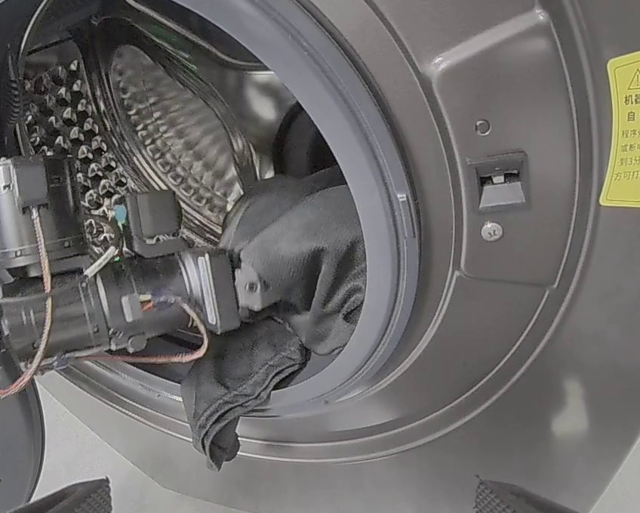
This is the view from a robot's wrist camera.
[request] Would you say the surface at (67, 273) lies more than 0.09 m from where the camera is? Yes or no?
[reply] Yes.
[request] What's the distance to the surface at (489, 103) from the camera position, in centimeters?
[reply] It's roughly 12.3 cm from the lens.
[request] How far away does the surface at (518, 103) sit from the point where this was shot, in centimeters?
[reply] Looks like 12.0 cm.
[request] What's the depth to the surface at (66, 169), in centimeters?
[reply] About 19.9 cm.
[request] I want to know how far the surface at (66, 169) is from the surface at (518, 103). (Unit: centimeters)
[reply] Close to 22.6 cm.
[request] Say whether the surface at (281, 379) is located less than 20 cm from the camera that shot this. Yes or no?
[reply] No.
